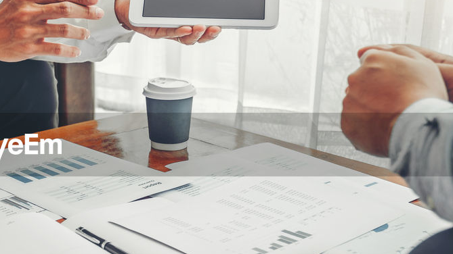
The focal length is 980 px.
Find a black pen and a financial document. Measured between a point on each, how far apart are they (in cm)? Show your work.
Black pen: pixel (116, 251), depth ≈ 110.6 cm
Financial document: pixel (262, 223), depth ≈ 117.3 cm
Difference across the image ≈ 17.8 cm
Depth difference = 117.3 − 110.6 = 6.7 cm
Straight-line distance = √(difference across the image² + depth difference²) = √(17.8² + 6.7²) = 19.0 cm
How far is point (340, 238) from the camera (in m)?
1.14
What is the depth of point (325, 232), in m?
1.15
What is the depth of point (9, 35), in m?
1.51
